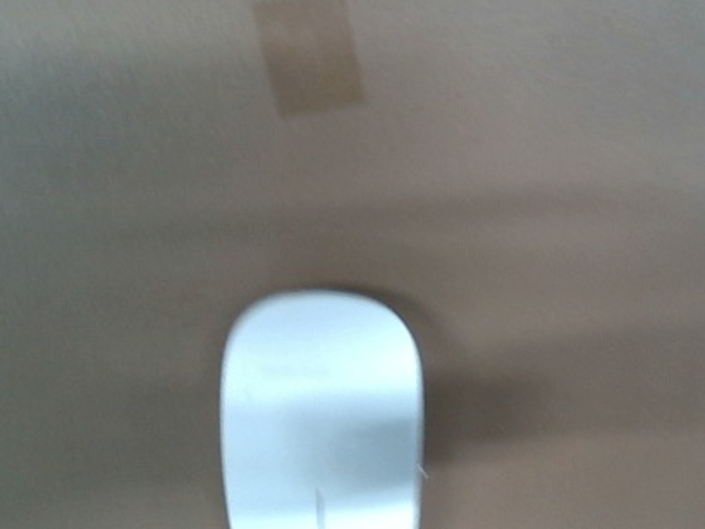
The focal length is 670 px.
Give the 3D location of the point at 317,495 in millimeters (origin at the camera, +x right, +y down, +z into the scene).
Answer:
(-11, 72, 205)

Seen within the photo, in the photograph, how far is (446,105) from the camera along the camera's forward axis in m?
0.184

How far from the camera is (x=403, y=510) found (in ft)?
0.676

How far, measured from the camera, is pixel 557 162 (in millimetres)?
186

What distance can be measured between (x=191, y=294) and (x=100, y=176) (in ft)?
0.136

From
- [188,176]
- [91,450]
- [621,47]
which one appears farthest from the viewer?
[91,450]

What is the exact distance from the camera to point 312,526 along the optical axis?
209 millimetres

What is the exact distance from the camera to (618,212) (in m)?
0.188

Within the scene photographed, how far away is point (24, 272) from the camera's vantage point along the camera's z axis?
208mm

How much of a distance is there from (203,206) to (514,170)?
9.0cm

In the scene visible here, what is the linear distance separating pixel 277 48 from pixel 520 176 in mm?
75

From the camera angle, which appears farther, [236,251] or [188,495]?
[188,495]

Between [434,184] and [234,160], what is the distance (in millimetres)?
56

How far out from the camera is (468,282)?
19.9cm

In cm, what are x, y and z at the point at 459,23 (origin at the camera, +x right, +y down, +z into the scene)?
(2.9, -6.4, 17.7)

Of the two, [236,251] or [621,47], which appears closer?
[621,47]

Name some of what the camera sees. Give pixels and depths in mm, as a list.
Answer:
- mouse (324, 468): 203 mm

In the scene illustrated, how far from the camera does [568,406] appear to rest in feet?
0.684
